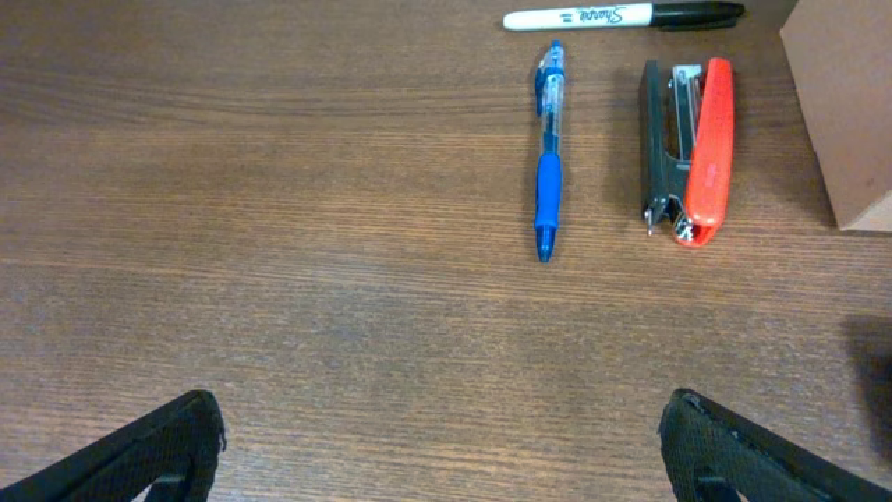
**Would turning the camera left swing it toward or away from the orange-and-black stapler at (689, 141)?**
Away from.

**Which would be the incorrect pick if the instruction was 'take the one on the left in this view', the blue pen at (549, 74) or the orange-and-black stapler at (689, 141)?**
The orange-and-black stapler.

